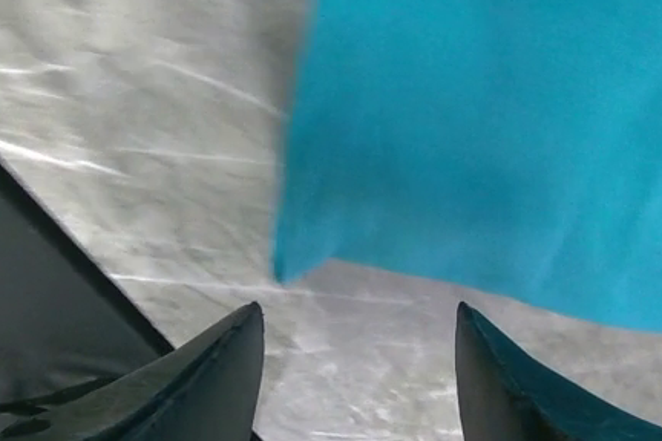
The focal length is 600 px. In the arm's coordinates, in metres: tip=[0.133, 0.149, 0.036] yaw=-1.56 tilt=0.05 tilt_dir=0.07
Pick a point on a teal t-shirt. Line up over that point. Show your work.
Teal t-shirt: pixel (566, 80)
Going straight down, the gripper lands at: (360, 242)
Error right in the image ≈ 0.046 m
Error up in the image ≈ 0.051 m
Image right, in the arm's axes = (cos(yaw), sin(yaw)) = (cos(-1.56), sin(-1.56)) = (0.011, -1.000)
Image up, in the arm's axes = (-sin(yaw), cos(yaw)) = (1.000, 0.011)
Move = error right × image right + error up × image up = 0.046 × (0.011, -1.000) + 0.051 × (1.000, 0.011) = (0.052, -0.045) m
New position = tip + move = (0.133, 0.149) + (0.052, -0.045) = (0.185, 0.104) m
Distance to move = √(0.052² + (-0.045)²) = 0.069 m
Lined up to begin with (within 0.02 m)? 0.069 ≥ 0.02, so no
